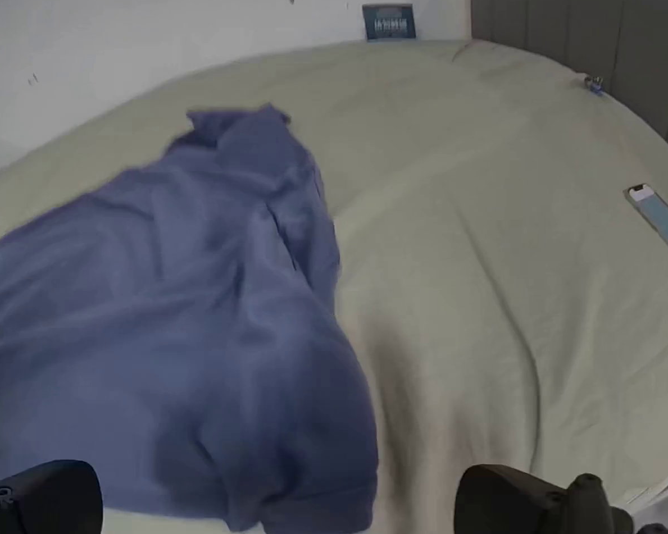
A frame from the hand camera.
> Need to know the nearer one: the point at 48,417 or the point at 115,523. Tell me briefly.
Looks like the point at 115,523.
> I want to know how far the point at 327,291 is from the camera. Report lengths in cm. No need to be exact. Answer in a sentence.
It's 20cm away.
> How far would I have to move to get from the point at 217,56 to the point at 115,523 in a straight line? Report lengths in cm. No need to be exact. Tell me briefly.
roughly 119cm
> Camera distance of the point at 217,56? Report lengths in cm. No need to be exact. Answer in a sentence.
Its depth is about 89cm.
